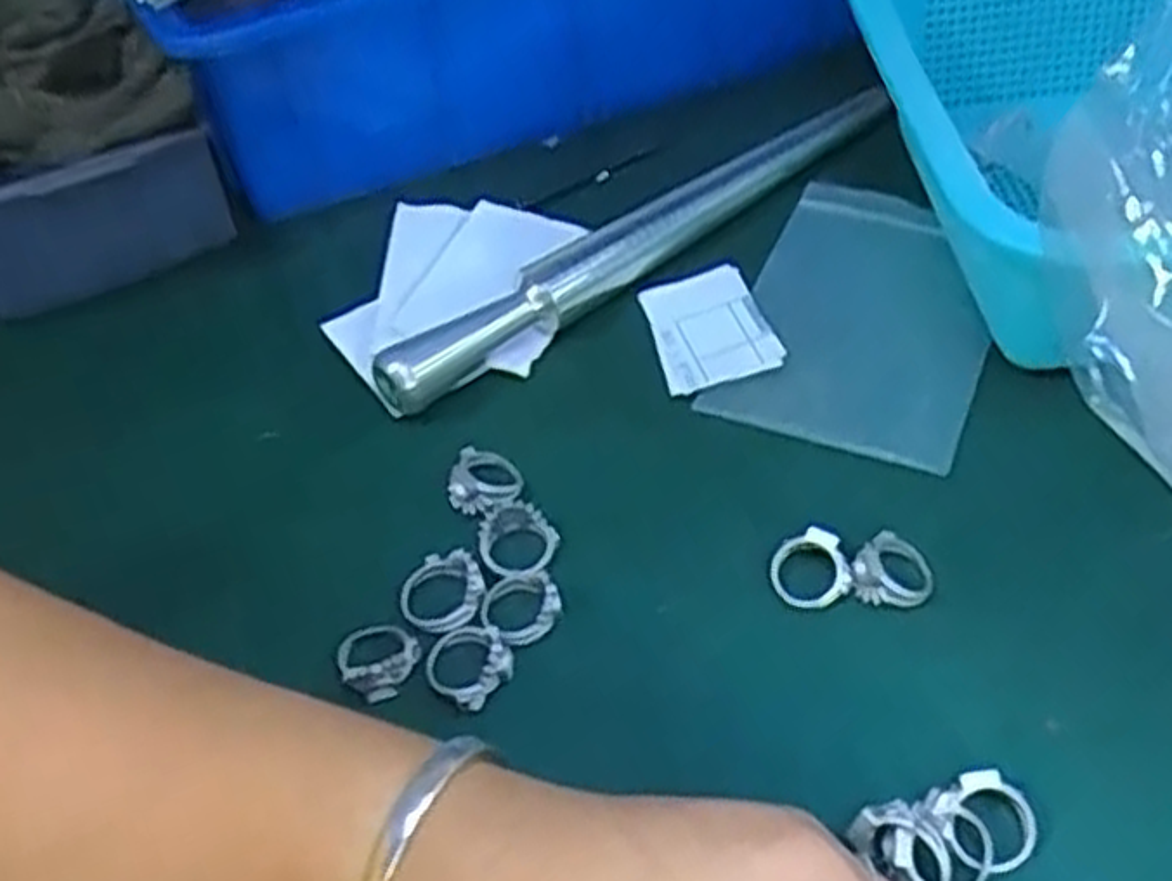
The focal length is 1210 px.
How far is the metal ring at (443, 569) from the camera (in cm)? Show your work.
Endpoints: (400, 591), (485, 591)
Physical span ≈ 2.4 cm
Span in the image = 485 − 400 = 85 px
Distance = focal length × physical span ÷ span in the image = 1210 × 2.4 ÷ 85 = 34.2 cm
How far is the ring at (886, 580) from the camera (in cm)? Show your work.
Endpoints: (851, 572), (932, 572)
Physical span ≈ 2.2 cm
Span in the image = 932 − 851 = 81 px
Distance = focal length × physical span ÷ span in the image = 1210 × 2.2 ÷ 81 = 32.9 cm
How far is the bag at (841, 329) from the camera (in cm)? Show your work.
Endpoints: (752, 289), (984, 365)
Physical span ≈ 8.3 cm
Span in the image = √((984 − 752)² + (365 − 289)²) = 244 px
Distance = focal length × physical span ÷ span in the image = 1210 × 8.3 ÷ 244 = 41.2 cm
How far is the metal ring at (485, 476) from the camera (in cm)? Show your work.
Endpoints: (447, 483), (524, 483)
Physical span ≈ 2.3 cm
Span in the image = 524 − 447 = 77 px
Distance = focal length × physical span ÷ span in the image = 1210 × 2.3 ÷ 77 = 36.1 cm
